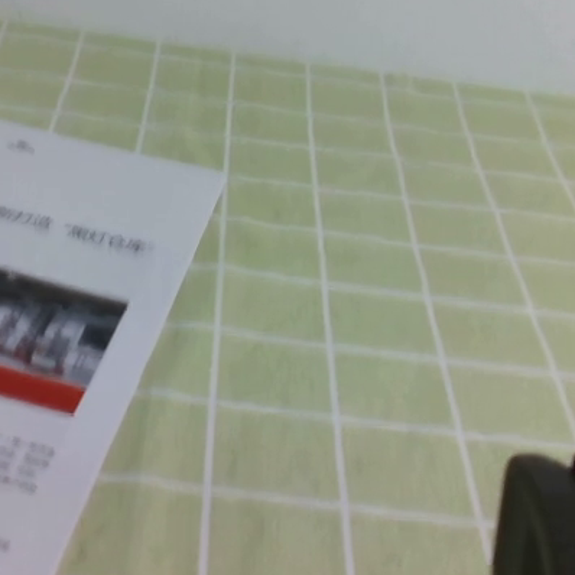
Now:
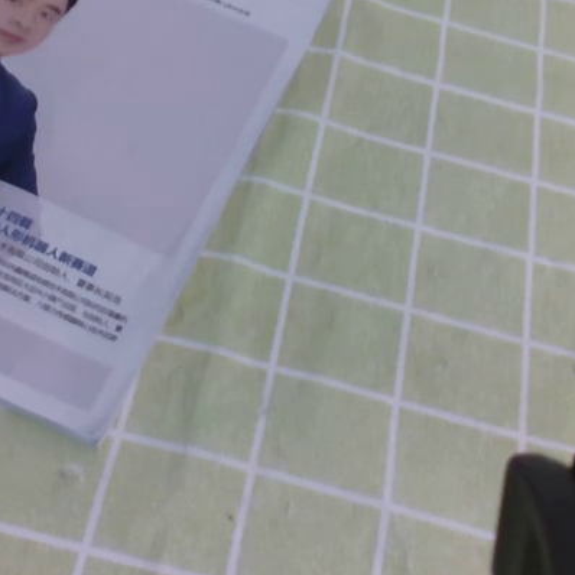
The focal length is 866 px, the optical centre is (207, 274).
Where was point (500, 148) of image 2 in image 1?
[400, 331]
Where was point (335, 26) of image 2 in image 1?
[214, 246]
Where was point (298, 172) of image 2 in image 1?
[198, 378]
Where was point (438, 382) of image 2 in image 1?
out of view
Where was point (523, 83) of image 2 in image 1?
[407, 273]
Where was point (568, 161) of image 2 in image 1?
[471, 335]
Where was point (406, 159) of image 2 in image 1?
[309, 353]
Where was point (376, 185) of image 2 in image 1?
[283, 381]
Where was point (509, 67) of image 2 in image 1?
[389, 261]
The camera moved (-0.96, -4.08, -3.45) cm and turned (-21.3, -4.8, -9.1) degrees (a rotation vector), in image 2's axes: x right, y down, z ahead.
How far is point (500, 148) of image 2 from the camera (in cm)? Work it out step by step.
Match in image 1: (400, 331)
Lens distortion: small
Without the rotation = (400, 331) rotated by (21.3, 4.8, 9.1) degrees = (502, 38)
Disparity in y = 38 − 148 = -110 px
Pixels from centre = 38 − 274 = -236 px
Depth = (focal length × move down − pixels from centre × move ahead) / disparity = (866 × (-4.08) − (-236) × (-3.45)) / (-110) = (-3533.28 − 814.2) / (-110) = -4347.48 / (-110) = 39.5 cm
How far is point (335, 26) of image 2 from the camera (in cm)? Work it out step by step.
Match in image 1: (214, 246)
Lens distortion: small
Without the rotation = (214, 246) rotated by (21.3, 4.8, 9.1) degrees = (323, -88)
Disparity in y = -88 − 26 = -114 px
Pixels from centre = -88 − 274 = -362 px
Depth = (focal length × move down − pixels from centre × move ahead) / disparity = (866 × (-4.08) − (-362) × (-3.45)) / (-114) = (-3533.28 − 1248.9) / (-114) = -4782.18 / (-114) = 41.9 cm
